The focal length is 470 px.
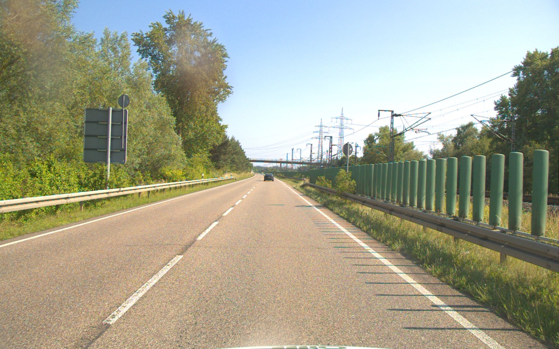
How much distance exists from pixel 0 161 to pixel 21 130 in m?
7.02

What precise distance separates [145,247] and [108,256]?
1.07m

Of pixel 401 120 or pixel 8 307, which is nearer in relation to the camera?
pixel 8 307

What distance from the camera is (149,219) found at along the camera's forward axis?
15311 mm

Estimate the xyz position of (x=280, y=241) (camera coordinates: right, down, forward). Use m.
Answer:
(-0.08, 1.50, 10.58)

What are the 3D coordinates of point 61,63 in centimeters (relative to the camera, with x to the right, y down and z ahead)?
(-956, -444, 2017)

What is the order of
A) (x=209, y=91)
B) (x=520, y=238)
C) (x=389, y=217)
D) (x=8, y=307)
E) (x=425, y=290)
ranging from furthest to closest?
(x=209, y=91)
(x=389, y=217)
(x=520, y=238)
(x=425, y=290)
(x=8, y=307)

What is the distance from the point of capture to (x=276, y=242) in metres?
10.5

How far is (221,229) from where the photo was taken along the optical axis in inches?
498

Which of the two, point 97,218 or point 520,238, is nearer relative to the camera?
point 520,238

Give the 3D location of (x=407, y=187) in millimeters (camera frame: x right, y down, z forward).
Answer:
(3533, 432, 13470)

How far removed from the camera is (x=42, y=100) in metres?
21.9

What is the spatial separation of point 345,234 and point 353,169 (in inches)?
405

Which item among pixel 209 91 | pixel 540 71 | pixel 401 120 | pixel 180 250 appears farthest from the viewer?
pixel 540 71

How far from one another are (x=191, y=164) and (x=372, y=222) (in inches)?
1852

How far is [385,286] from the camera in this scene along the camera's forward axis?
6.42 m

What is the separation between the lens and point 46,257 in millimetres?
8374

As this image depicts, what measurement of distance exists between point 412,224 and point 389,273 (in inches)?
221

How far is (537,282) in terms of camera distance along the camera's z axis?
6.30m

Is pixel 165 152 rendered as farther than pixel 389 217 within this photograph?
Yes

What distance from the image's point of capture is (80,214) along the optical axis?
15517mm

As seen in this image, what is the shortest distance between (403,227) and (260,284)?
672cm

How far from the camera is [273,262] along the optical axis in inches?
319
